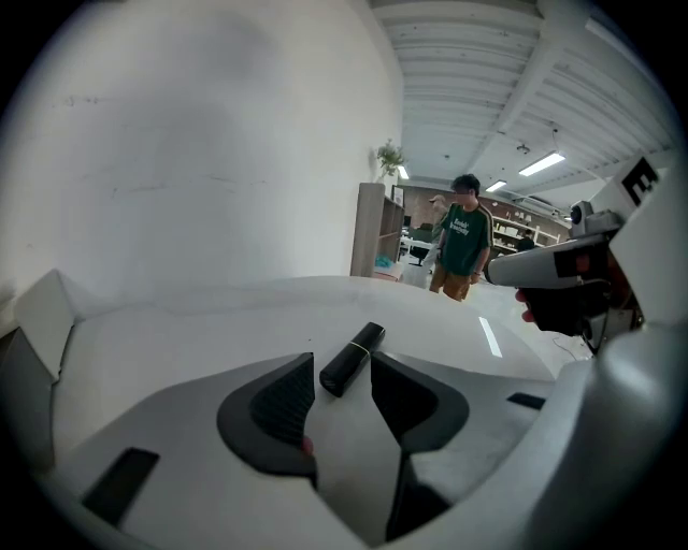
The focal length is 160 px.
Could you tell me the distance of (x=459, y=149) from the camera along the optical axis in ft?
7.280

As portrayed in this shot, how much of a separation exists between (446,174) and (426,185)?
61.0 centimetres

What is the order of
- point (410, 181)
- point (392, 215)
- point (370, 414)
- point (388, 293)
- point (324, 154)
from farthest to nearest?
point (410, 181) → point (392, 215) → point (324, 154) → point (388, 293) → point (370, 414)

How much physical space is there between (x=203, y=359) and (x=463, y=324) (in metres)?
0.302

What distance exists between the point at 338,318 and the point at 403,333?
3.10 inches

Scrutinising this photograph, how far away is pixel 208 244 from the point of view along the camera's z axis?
258 millimetres

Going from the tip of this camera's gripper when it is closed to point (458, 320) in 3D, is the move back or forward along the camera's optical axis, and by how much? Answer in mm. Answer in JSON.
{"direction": "forward", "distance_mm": 86}

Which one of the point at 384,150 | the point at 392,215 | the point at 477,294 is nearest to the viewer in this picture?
the point at 384,150

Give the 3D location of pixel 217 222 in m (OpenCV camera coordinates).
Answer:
(-0.243, -0.103, 0.265)

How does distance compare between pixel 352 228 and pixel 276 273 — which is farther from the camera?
pixel 352 228

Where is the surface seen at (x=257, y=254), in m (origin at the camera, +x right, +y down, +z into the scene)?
(-0.207, -0.052, 0.370)

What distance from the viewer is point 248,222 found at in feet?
1.074

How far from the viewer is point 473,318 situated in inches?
7.89

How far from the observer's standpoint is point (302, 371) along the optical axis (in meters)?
0.081

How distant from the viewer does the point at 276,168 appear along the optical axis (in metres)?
0.343

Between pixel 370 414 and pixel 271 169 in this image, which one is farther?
pixel 271 169

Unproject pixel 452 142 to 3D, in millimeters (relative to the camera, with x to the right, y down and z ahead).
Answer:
(1948, -2374, 2084)

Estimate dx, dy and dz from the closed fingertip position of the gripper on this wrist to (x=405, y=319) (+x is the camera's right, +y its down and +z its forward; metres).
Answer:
(0.074, 0.004, 0.088)

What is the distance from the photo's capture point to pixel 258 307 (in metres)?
0.200

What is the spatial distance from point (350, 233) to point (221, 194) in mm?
617

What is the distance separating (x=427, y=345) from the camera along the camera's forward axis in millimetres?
153

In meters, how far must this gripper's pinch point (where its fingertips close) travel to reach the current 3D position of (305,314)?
0.103

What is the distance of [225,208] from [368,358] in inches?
13.96

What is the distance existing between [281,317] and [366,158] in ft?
2.915

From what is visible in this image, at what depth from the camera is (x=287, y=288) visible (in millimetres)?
257

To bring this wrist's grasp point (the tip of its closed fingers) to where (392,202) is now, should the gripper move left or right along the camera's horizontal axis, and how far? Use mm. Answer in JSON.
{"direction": "right", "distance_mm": 291}

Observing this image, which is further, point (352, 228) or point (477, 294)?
point (477, 294)
